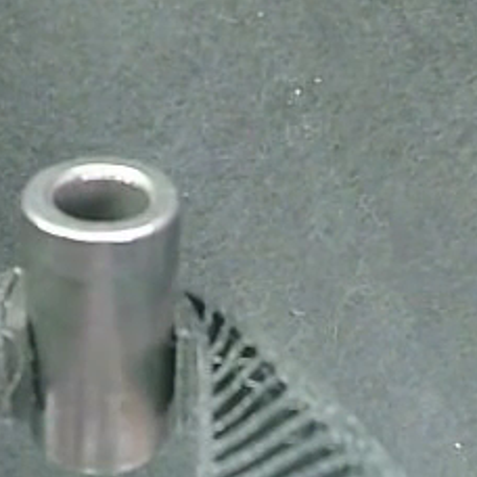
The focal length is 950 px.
Please work out how wide the sleeve is. Give it in cm.
1.9cm
Work out how long the sleeve is. Give it in cm.
It measures roughly 4.3cm.
